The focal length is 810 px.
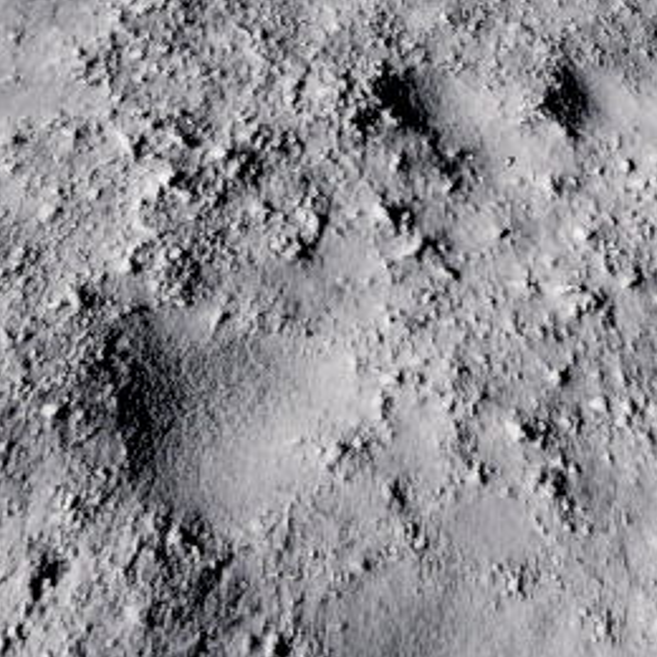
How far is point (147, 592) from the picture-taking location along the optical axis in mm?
3078

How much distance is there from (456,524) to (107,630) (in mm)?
1251

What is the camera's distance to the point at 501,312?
3776mm

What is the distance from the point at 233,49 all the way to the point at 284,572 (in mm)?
2971

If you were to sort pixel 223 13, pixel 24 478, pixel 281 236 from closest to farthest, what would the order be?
pixel 24 478 < pixel 281 236 < pixel 223 13

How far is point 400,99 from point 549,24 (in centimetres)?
139

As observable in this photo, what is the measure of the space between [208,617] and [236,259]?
1.57m

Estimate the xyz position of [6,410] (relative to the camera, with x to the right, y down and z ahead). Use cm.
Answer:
(-117, 29, 343)

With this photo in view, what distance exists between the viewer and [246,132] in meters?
4.35

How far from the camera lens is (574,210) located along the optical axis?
4158 mm

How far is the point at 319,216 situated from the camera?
160 inches

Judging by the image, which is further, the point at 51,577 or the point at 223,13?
the point at 223,13

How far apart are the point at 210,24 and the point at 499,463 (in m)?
3.09

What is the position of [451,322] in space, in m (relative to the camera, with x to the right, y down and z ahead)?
(0.59, -0.04, 3.73)

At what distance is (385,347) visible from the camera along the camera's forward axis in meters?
3.65

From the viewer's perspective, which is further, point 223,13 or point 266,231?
point 223,13

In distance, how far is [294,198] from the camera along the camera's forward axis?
411cm

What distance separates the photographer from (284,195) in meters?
4.12

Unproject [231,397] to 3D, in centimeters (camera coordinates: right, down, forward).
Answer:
(-36, 27, 349)

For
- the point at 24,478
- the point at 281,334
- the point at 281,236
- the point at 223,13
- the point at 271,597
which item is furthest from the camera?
the point at 223,13

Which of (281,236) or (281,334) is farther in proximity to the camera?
(281,236)

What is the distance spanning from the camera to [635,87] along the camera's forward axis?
189 inches

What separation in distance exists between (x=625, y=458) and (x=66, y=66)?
11.4 feet
